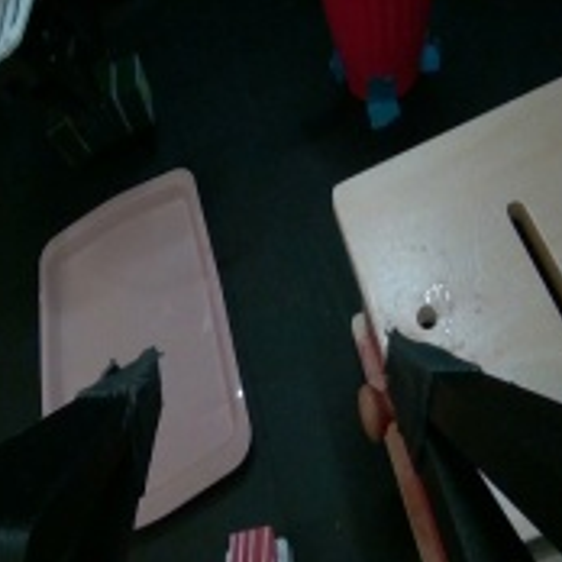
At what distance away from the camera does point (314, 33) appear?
50.9 centimetres

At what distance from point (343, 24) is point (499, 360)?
10.09 inches

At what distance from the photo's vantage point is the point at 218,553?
0.307 metres

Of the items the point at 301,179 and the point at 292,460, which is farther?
the point at 301,179

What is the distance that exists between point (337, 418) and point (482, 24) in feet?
1.007

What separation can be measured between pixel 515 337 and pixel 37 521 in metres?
0.197

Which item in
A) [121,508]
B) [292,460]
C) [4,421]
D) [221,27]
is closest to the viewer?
[121,508]

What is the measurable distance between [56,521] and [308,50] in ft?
1.544

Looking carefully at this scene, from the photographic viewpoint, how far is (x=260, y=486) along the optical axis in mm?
321

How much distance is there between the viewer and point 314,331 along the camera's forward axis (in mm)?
362

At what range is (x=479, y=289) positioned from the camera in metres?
0.229

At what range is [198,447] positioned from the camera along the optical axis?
0.340 meters

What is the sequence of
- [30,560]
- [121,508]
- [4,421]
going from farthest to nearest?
[4,421] > [121,508] > [30,560]

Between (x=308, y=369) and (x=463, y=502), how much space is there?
23.5cm

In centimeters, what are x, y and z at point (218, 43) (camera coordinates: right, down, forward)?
(-6.7, -18.7, 53.8)

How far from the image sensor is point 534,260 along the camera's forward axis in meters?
0.238

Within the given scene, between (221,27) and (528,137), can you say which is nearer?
(528,137)

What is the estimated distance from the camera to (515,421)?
94 millimetres

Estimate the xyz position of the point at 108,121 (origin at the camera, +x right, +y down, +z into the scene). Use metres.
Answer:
(-0.159, -0.110, 0.460)

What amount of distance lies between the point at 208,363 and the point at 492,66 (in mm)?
301

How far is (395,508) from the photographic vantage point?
299 millimetres

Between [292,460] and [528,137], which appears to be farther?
[292,460]

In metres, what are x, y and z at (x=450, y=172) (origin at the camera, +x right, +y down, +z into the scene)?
(0.084, -0.040, 0.260)
